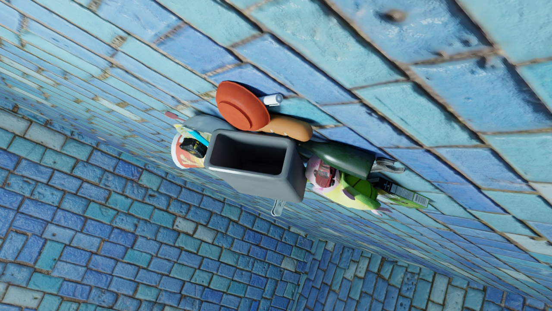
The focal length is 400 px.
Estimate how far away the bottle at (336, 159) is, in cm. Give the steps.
Edges: (298, 142), (371, 170)
True span across the line of sight ≈ 16.5 cm
Apparent span = √((371 − 298)² + (170 − 142)²) = 78 px
Distance from the camera = focal length × true span / apparent span = 400 × 16.5 / 78 = 84.6 cm
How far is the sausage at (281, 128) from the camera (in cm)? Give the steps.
Edges: (261, 127), (310, 139)
True span across the line of sight ≈ 10.2 cm
Apparent span = √((310 − 261)² + (139 − 127)²) = 50 px
Distance from the camera = focal length × true span / apparent span = 400 × 10.2 / 50 = 81.6 cm
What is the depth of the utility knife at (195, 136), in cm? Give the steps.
Edges: (183, 126), (208, 145)
True span across the line of sight ≈ 7.8 cm
Apparent span = √((208 − 183)² + (145 − 126)²) = 31 px
Distance from the camera = focal length × true span / apparent span = 400 × 7.8 / 31 = 100.6 cm
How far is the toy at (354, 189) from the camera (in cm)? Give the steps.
Edges: (305, 170), (392, 212)
True span across the line of sight ≈ 23.4 cm
Apparent span = √((392 − 305)² + (212 − 170)²) = 97 px
Distance from the camera = focal length × true span / apparent span = 400 × 23.4 / 97 = 96.5 cm
